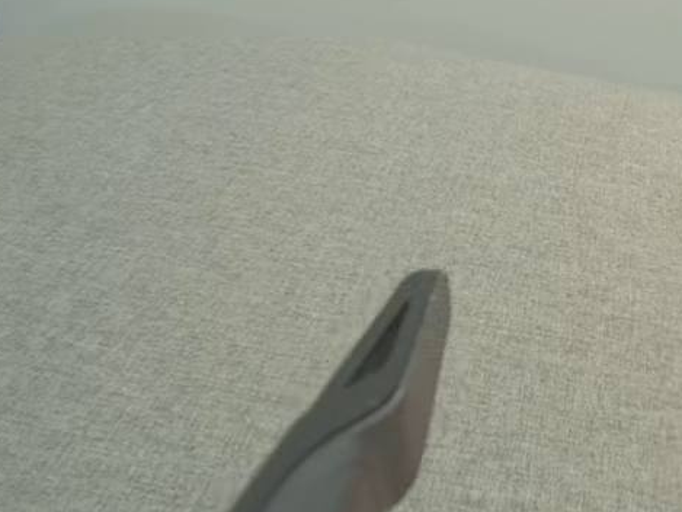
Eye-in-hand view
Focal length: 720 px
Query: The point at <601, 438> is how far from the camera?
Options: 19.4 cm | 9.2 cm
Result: 19.4 cm
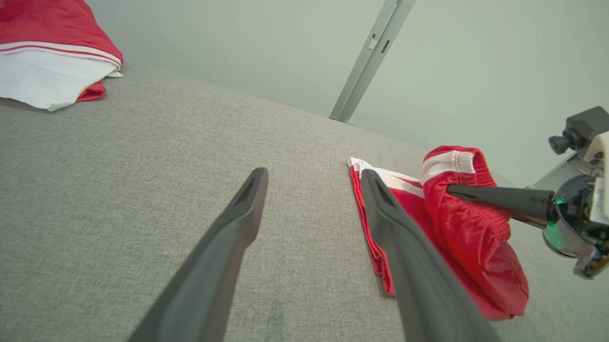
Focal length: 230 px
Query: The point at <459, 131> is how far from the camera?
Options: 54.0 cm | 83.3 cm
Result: 83.3 cm
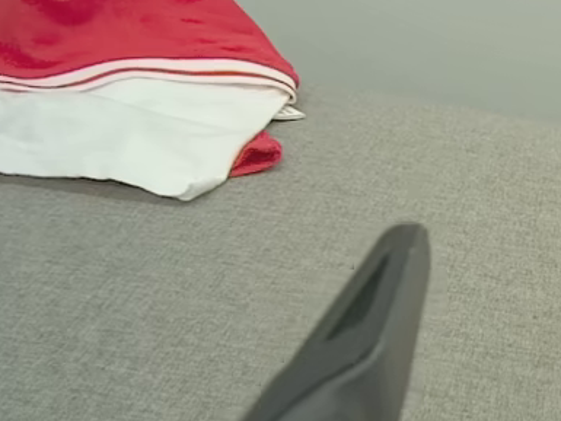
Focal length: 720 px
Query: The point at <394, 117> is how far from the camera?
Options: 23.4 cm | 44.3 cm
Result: 44.3 cm
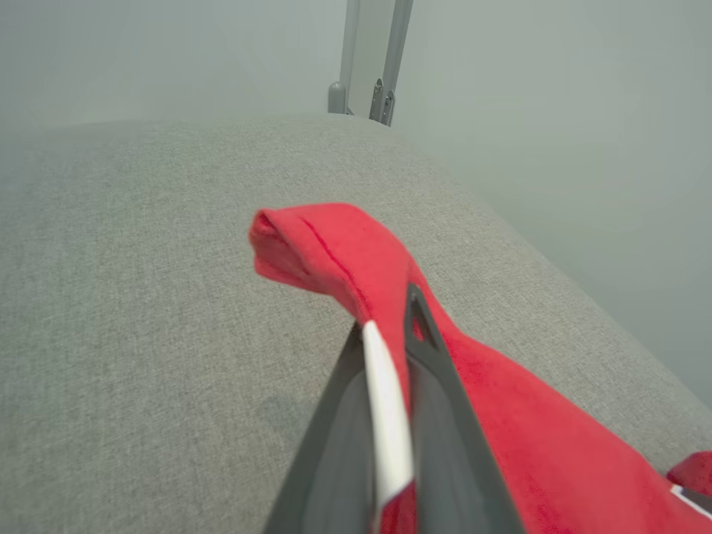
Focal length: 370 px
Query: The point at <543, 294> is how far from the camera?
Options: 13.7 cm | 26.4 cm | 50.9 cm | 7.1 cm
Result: 26.4 cm
